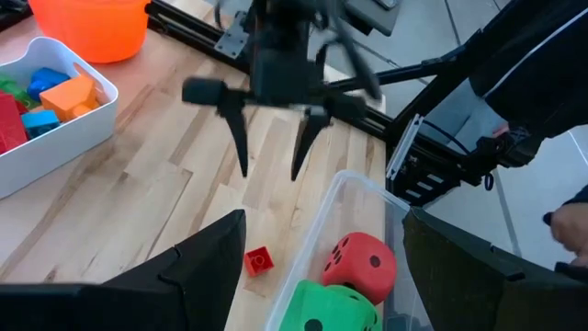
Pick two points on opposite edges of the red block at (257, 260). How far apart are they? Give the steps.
Actual span ≈ 3.5 cm
Opposite edges: (253, 250), (262, 273)
Apparent span = √((262 - 253)² + (273 - 250)²) = 25 px
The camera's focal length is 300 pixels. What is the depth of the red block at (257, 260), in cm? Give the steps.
Depth = focal length · actual span / apparent span = 300 · 3.5 / 25 = 42.0 cm
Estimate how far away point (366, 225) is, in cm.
54.5
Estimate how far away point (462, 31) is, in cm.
397.8
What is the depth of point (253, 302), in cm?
40.3
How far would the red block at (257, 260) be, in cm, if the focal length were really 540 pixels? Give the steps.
Depth = focal length · actual span / apparent span = 540 · 3.5 / 25 = 75.6 cm
